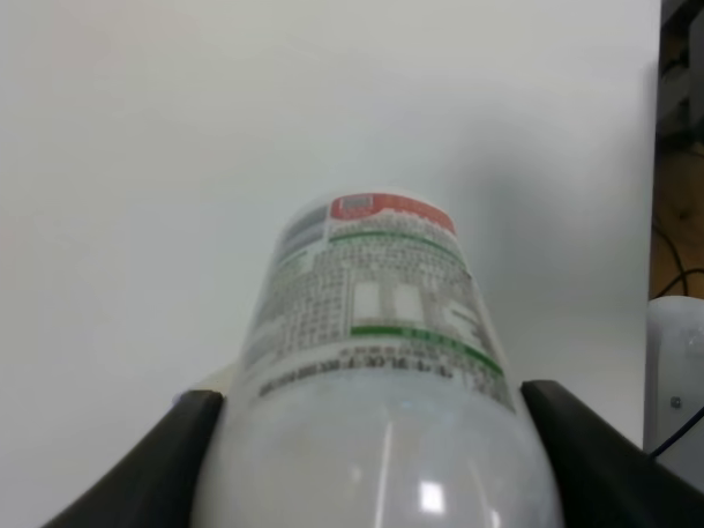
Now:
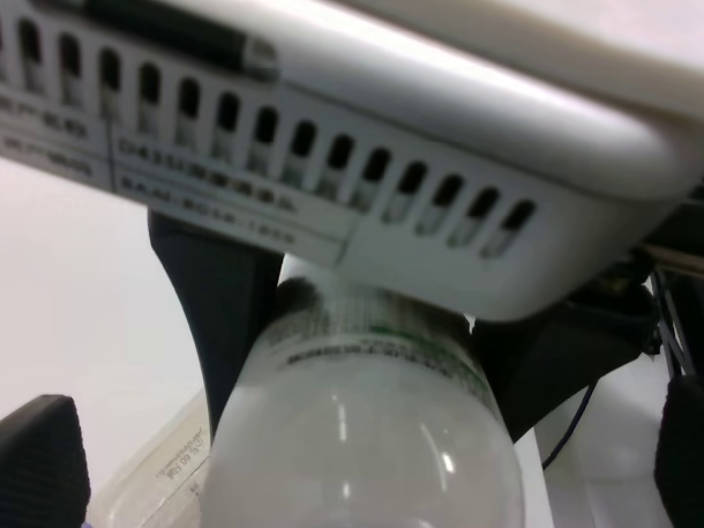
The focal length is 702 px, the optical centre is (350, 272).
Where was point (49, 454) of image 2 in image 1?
on the gripper
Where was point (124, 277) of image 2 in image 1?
[270, 180]
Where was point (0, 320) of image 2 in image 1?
[146, 191]
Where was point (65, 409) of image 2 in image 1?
on the gripper
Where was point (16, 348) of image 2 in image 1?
[156, 221]
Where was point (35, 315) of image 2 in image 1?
[179, 195]
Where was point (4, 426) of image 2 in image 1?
on the gripper
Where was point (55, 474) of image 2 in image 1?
on the gripper
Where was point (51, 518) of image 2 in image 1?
on the gripper
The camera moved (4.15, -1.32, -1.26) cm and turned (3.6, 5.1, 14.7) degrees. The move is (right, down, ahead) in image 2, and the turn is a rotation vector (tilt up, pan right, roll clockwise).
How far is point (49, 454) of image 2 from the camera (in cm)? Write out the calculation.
In image 1: it moves with the camera, so can't triangulate
Depth: about 10.7 cm
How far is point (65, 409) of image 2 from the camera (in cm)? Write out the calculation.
In image 1: it moves with the camera, so can't triangulate
Depth: about 11.3 cm
